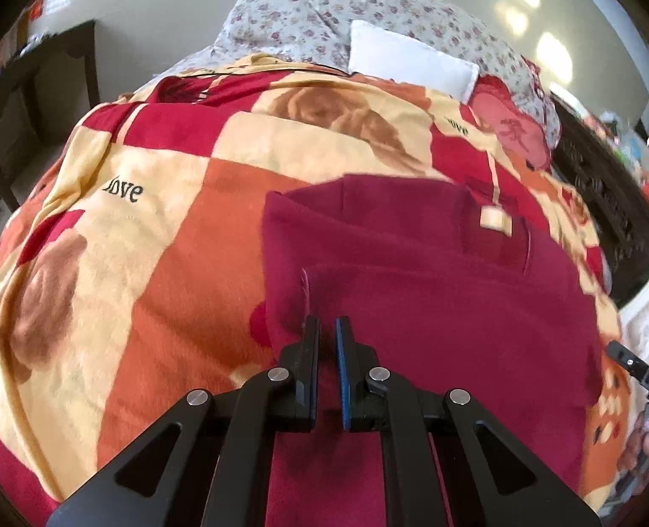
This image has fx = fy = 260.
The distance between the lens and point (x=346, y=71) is 58.7 centimetres.
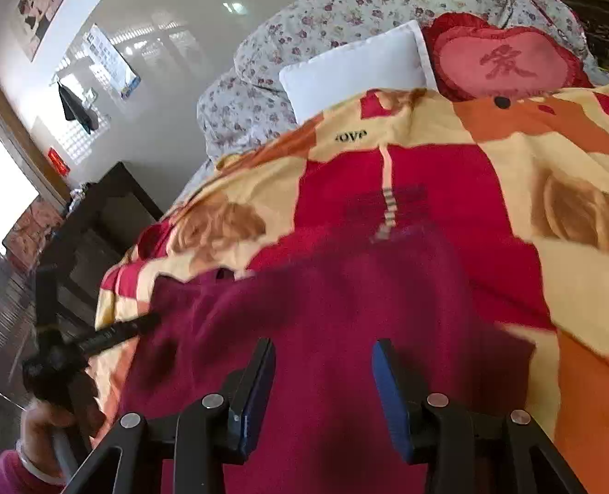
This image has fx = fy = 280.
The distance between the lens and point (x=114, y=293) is 49.0 centimetres.
